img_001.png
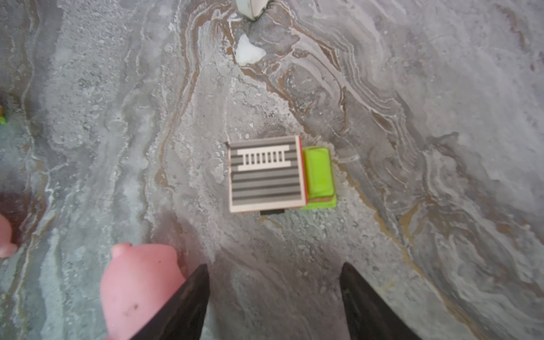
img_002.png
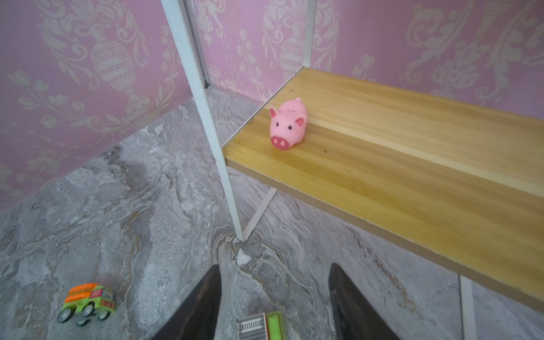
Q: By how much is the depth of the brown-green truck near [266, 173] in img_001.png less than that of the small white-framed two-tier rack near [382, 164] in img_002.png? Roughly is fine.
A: 9 cm
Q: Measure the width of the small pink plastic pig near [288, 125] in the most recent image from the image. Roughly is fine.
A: 3 cm
